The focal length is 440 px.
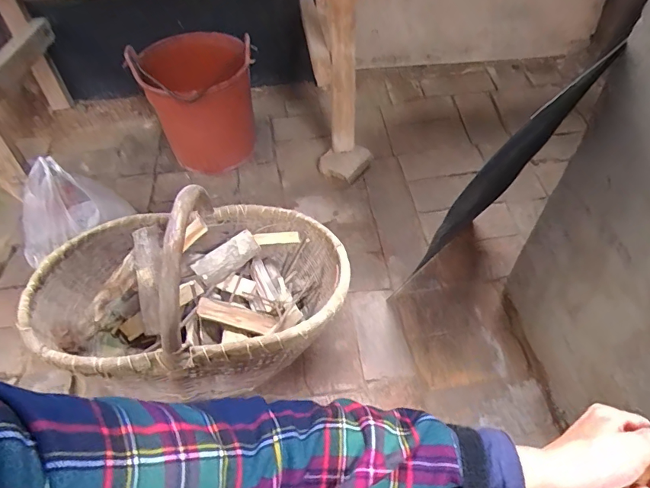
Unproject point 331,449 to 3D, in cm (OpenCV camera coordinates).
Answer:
(0.4, 14.0, 29.8)

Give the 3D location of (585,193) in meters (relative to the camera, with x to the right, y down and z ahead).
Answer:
(0.423, -0.082, 0.711)

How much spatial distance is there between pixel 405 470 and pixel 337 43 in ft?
3.14

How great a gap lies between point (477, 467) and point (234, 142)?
1.20 m

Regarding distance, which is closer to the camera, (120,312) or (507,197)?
(120,312)

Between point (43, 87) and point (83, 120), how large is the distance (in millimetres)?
177

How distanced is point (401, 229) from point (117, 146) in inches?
35.76

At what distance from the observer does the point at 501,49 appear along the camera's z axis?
153.1cm

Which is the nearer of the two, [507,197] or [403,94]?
[507,197]

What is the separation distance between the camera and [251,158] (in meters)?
1.31

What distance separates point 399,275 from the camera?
40.97 inches

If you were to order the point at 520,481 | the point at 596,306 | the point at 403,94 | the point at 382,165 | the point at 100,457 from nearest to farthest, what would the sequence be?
1. the point at 100,457
2. the point at 520,481
3. the point at 596,306
4. the point at 382,165
5. the point at 403,94

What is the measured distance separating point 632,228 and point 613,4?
3.936 ft

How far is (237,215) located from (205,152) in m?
0.51

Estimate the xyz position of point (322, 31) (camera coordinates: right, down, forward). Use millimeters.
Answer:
(-7, -614, 1266)

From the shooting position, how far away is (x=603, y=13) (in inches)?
56.41

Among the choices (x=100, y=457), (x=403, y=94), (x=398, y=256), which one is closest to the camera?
(x=100, y=457)

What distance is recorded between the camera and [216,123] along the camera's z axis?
1225mm

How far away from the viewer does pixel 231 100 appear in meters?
1.14

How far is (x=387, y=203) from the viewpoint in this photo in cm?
118.6

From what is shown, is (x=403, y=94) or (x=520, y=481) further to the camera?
(x=403, y=94)

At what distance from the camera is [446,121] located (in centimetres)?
137.8

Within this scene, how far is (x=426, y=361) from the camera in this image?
91.0 centimetres
